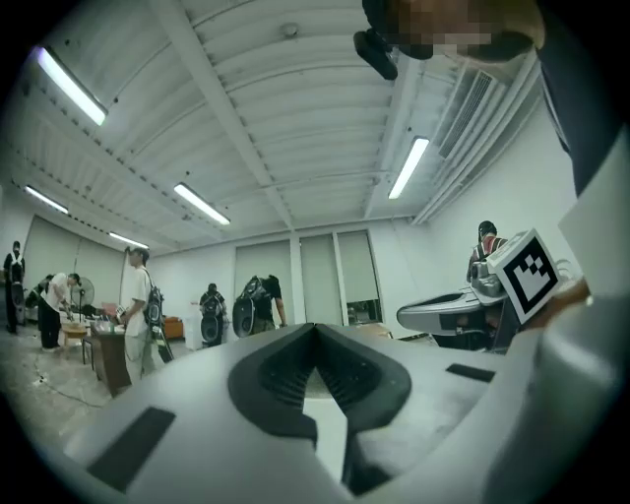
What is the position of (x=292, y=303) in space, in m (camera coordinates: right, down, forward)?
(-0.497, 1.231, 3.365)

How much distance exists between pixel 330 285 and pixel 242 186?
2.76m

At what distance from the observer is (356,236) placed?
3702 millimetres

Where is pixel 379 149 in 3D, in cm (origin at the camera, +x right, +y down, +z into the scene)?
(96.0, -150.4, 183.9)

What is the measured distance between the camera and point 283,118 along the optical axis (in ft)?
4.44

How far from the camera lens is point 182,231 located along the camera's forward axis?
338.0 centimetres

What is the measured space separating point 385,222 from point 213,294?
4.34 meters

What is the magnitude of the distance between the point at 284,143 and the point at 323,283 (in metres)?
2.88

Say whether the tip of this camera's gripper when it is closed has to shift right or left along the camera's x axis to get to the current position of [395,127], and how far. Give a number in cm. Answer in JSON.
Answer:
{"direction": "right", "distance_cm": 93.6}

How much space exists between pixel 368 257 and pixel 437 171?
2.39 m

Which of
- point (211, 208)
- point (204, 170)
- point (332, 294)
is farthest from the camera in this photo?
point (332, 294)

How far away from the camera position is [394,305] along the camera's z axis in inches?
119.17

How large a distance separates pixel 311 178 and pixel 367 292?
8.923ft

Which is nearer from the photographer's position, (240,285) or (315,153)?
(315,153)

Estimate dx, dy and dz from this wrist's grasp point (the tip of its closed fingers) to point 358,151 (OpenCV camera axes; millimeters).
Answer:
(642, -1514, 1775)

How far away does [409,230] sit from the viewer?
3.46 meters

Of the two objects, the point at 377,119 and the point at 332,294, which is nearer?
the point at 377,119

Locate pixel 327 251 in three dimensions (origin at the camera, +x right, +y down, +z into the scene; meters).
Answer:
(0.326, 0.006, 3.666)

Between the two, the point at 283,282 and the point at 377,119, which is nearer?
the point at 377,119

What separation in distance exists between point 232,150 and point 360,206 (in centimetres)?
277.8

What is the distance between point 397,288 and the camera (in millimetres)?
3121

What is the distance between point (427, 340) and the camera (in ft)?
7.97

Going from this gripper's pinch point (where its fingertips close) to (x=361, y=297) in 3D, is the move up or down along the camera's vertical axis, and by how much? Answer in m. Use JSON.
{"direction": "down", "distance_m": 1.032}

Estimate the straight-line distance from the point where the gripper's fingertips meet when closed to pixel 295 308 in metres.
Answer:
3.43

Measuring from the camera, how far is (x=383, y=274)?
326.5 cm

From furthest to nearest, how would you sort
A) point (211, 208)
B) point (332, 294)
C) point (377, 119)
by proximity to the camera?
point (332, 294), point (211, 208), point (377, 119)

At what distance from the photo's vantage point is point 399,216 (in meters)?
3.36
